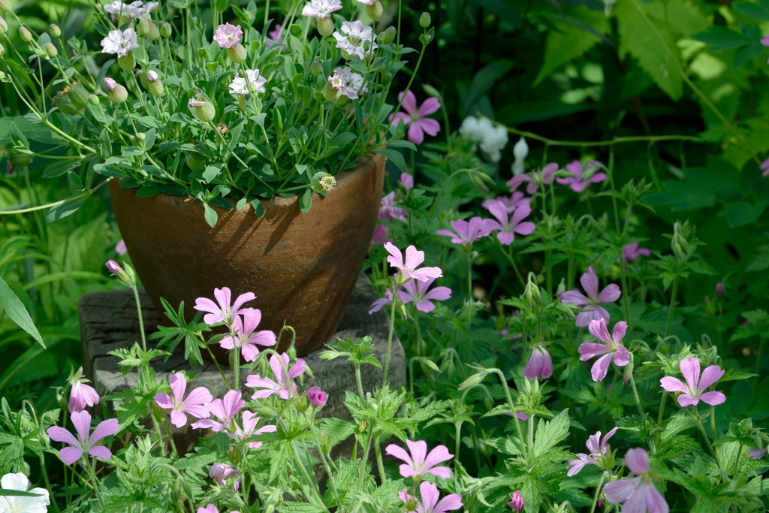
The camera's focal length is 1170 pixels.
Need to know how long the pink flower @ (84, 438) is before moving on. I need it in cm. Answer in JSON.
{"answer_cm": 3.7}
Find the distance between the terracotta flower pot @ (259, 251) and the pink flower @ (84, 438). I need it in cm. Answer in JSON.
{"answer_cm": 14.6}
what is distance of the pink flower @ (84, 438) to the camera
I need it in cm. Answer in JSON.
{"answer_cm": 64.4}
